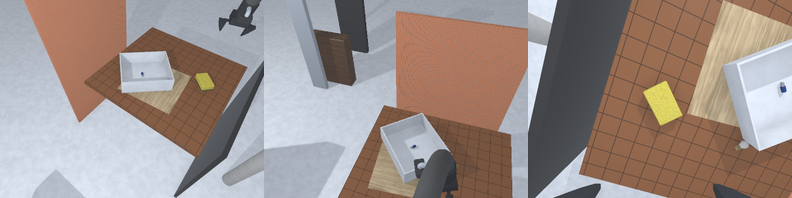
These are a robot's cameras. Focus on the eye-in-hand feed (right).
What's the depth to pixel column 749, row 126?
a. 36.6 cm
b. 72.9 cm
a. 36.6 cm
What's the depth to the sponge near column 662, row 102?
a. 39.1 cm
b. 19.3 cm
a. 39.1 cm
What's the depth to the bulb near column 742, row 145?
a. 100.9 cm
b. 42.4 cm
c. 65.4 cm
b. 42.4 cm
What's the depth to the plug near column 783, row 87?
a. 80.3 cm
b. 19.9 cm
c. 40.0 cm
c. 40.0 cm
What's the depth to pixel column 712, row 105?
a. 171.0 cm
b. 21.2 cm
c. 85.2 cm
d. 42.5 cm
d. 42.5 cm
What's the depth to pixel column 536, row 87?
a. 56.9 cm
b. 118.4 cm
b. 118.4 cm
